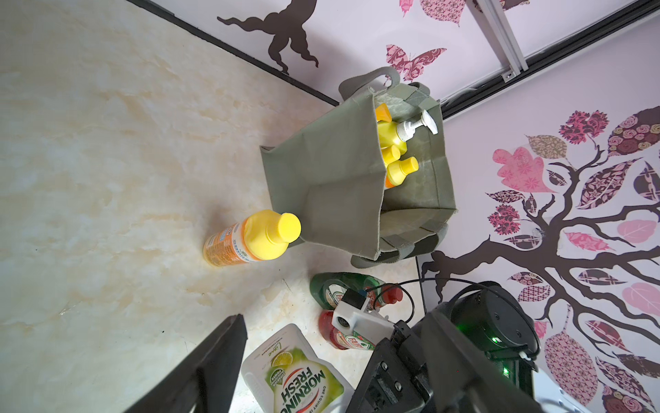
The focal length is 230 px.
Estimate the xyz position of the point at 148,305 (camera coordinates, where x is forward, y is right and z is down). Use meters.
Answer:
(0.327, -0.261, 0.142)

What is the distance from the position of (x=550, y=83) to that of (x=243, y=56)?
85.2cm

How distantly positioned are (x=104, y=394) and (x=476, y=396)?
423 mm

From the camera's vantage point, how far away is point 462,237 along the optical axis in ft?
2.618

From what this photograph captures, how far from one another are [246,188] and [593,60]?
3.043 feet

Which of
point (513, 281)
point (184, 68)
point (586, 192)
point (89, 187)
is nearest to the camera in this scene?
point (89, 187)

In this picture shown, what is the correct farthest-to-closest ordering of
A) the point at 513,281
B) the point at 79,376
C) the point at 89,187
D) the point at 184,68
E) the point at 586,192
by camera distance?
the point at 513,281, the point at 586,192, the point at 184,68, the point at 89,187, the point at 79,376

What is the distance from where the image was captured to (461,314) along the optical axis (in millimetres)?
284

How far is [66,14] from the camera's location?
0.340 m

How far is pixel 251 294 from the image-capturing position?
1.389 ft

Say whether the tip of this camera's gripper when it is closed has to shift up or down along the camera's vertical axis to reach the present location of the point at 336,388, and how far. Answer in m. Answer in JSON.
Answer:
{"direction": "down", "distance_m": 0.144}

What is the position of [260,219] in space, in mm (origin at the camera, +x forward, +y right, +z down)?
(250, -79, 22)

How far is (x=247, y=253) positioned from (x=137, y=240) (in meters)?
0.200

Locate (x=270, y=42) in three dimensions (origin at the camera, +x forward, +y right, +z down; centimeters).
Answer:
(55.9, -15.1, -35.4)

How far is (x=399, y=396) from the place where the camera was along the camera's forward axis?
0.242 m

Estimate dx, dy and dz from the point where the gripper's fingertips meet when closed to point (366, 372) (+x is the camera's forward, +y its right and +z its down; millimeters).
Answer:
(161, 38, 131)

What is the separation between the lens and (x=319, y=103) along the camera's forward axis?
0.673 metres

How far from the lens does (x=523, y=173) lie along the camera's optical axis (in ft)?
2.268

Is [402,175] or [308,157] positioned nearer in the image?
[308,157]

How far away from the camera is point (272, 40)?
1.823 feet

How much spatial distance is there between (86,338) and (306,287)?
12.98 inches

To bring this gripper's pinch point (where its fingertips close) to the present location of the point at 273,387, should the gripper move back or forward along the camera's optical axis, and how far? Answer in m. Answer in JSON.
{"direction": "forward", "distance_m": 0.172}

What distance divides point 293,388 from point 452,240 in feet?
2.423

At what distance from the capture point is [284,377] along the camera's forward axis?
27.1 cm

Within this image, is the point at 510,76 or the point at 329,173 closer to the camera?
the point at 329,173

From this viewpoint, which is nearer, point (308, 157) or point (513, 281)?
point (308, 157)

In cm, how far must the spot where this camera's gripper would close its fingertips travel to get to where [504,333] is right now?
24.5
